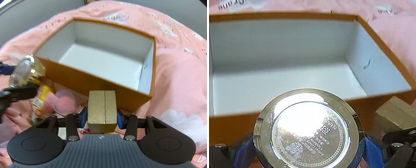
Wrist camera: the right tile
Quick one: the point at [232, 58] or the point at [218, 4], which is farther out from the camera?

the point at [218, 4]

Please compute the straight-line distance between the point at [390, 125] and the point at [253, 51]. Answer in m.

0.29 m

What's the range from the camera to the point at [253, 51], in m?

0.40 m

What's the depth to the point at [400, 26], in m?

0.46 m

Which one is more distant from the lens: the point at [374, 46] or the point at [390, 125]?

the point at [374, 46]

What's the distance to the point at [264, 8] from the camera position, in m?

0.61 m

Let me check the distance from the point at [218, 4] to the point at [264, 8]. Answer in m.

0.16 m

